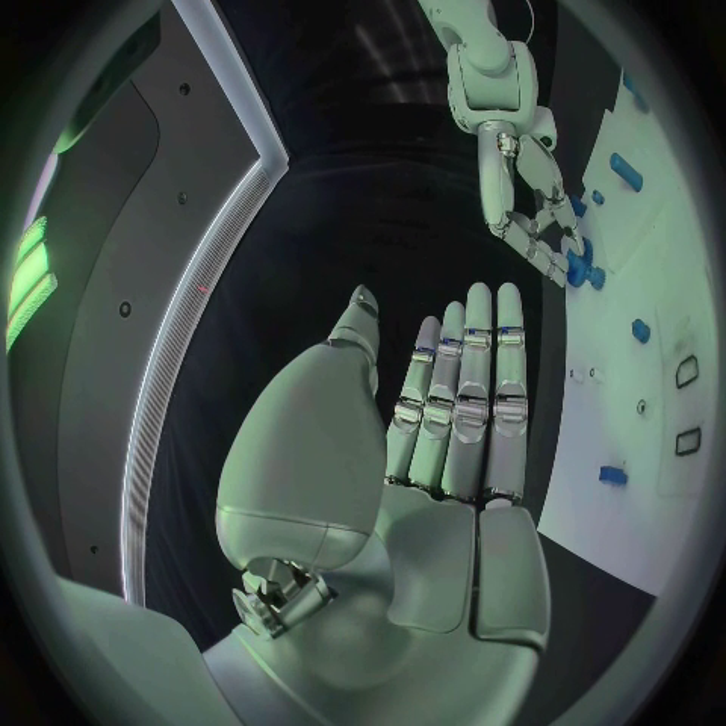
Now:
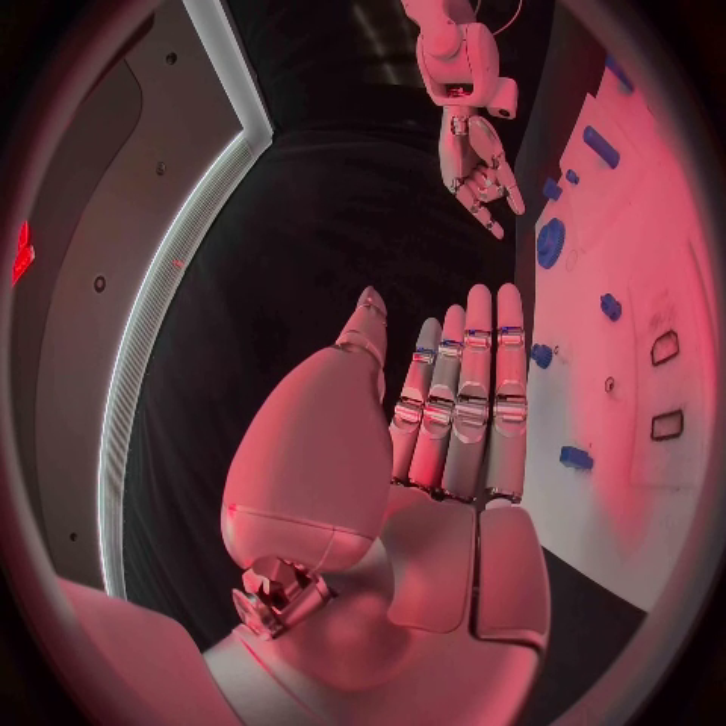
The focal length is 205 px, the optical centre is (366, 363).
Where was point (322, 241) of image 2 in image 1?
[346, 265]
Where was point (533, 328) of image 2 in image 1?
[566, 349]
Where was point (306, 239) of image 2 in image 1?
[329, 264]
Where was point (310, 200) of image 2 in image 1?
[331, 224]
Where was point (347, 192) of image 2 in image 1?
[367, 215]
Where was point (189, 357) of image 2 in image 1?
[215, 382]
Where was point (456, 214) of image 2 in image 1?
[476, 229]
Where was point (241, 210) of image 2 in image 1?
[262, 237]
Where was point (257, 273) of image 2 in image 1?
[282, 298]
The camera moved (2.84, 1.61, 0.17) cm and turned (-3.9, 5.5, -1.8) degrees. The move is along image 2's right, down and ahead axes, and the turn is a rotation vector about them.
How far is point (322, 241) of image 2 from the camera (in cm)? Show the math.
In image 1: (346, 265)
Lens distortion: too large to triangulate
Depth: about 72.2 cm
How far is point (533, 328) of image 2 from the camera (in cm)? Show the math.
In image 1: (566, 349)
Lens distortion: too large to triangulate
Depth: about 23.2 cm
